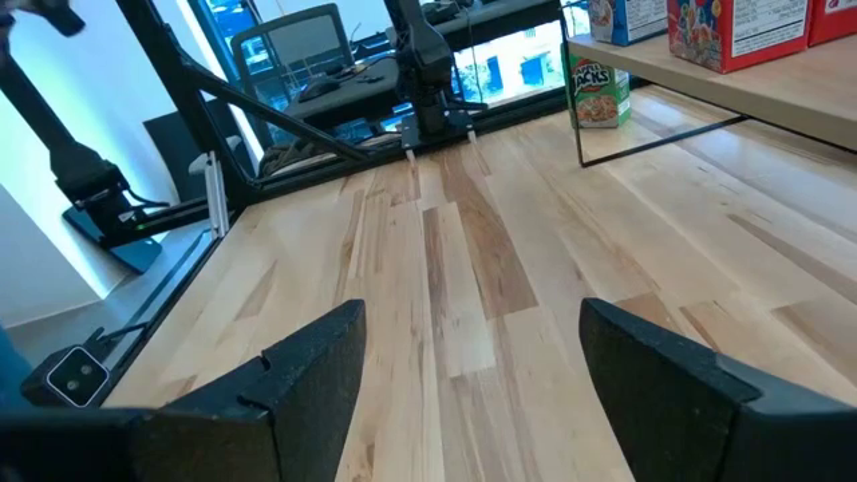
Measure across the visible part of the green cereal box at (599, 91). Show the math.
Physical span: about 7.0 cm
Edge pixels: (575, 91), (628, 91)
Span in the image = 628 - 575 = 53 px
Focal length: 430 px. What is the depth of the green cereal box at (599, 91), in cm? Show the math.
Depth = focal length * physical span / span in the image = 430 * 7.0 / 53 = 56.8 cm
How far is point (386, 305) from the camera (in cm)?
40.3
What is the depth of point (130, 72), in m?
3.28
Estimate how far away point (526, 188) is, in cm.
52.3
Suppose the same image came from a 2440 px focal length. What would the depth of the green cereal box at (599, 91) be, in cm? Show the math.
Depth = focal length * physical span / span in the image = 2440 * 7.0 / 53 = 322.3 cm
